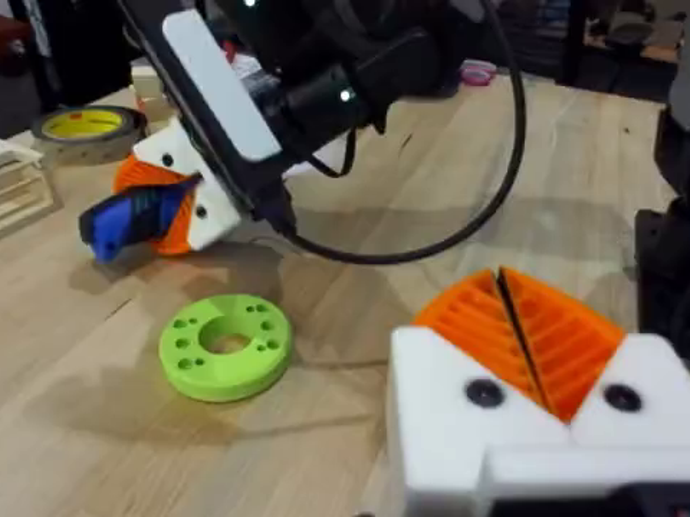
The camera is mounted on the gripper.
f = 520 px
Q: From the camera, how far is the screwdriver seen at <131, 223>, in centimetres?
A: I'd say 41.9cm.
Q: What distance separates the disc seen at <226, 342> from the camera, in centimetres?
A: Looks like 38.1cm.
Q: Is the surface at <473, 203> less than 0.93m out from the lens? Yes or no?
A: yes
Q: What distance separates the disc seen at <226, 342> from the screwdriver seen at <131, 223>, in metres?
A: Close to 0.126m.
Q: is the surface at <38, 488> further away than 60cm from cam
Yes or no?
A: no
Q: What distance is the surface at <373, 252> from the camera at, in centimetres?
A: 47.9cm, roughly.
